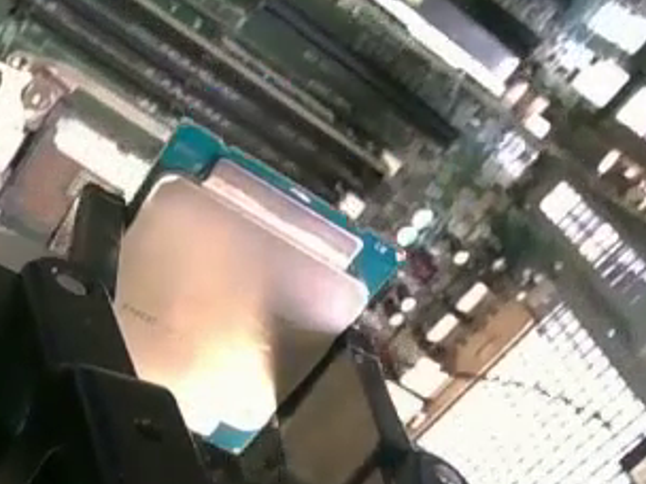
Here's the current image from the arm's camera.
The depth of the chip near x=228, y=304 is 137mm.
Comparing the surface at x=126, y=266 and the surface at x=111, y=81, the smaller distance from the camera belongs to the surface at x=126, y=266.
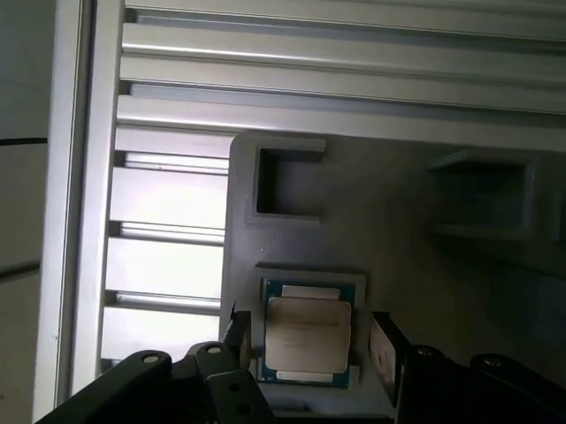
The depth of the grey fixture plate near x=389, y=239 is 189mm.
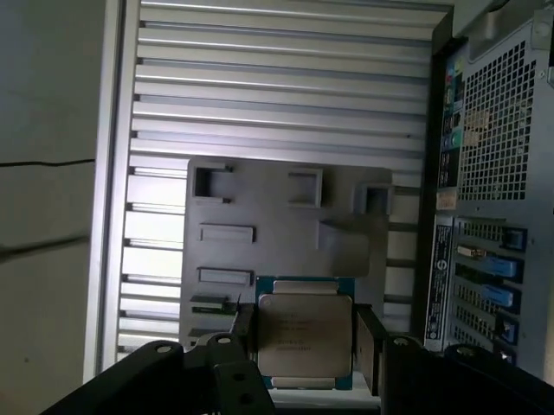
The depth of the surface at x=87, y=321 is 376mm.
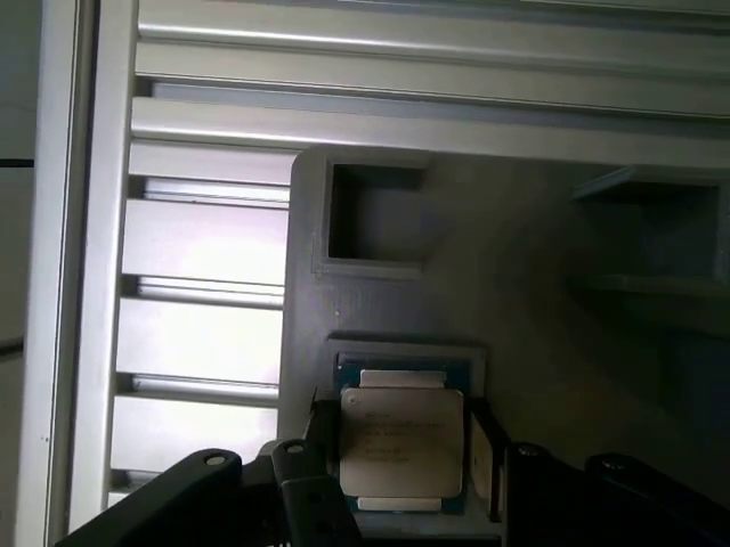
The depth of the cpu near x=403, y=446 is 154mm.
